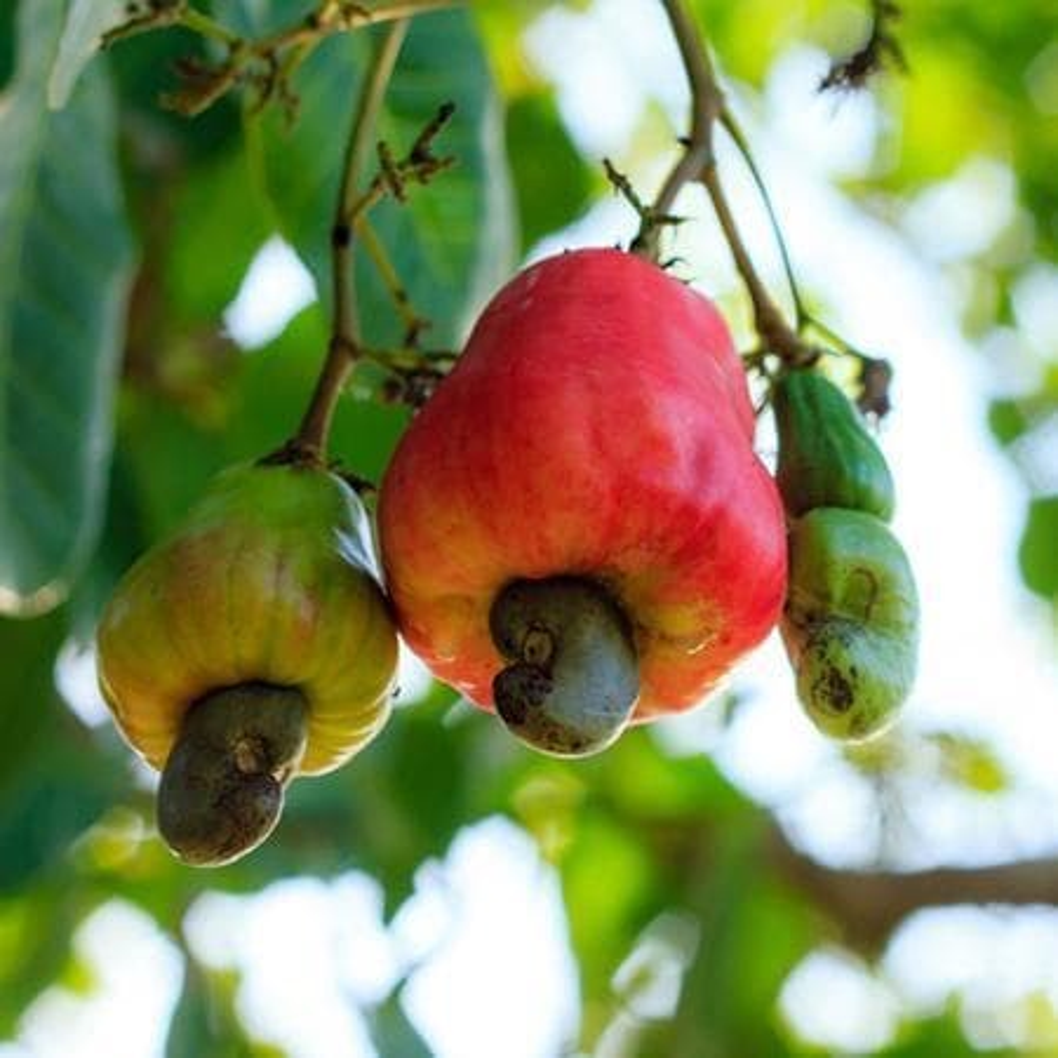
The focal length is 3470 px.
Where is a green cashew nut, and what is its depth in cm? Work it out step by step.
Position in the image: (849, 621)
Edge pixels: (840, 509), (859, 739)
Apparent size = √((859 − 840)² + (739 − 509)²) = 231 px
Physical size ≈ 3.8 cm
Distance from the camera = focal length × physical size ÷ apparent size = 3470 × 3.8 ÷ 231 = 57.1 cm
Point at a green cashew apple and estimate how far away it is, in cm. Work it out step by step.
Position in the image: (248, 652)
Edge pixels: (186, 859), (304, 469)
Apparent size = √((304 − 186)² + (859 − 469)²) = 407 px
Physical size ≈ 6.6 cm
Distance from the camera = focal length × physical size ÷ apparent size = 3470 × 6.6 ÷ 407 = 56.3 cm
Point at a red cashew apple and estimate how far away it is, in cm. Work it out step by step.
Position in the image: (586, 504)
Edge pixels: (558, 753), (610, 250)
Apparent size = √((610 − 558)² + (753 − 250)²) = 506 px
Physical size ≈ 8.0 cm
Distance from the camera = focal length × physical size ÷ apparent size = 3470 × 8.0 ÷ 506 = 54.9 cm
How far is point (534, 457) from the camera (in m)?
0.538
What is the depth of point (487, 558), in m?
0.544
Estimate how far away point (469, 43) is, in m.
0.768
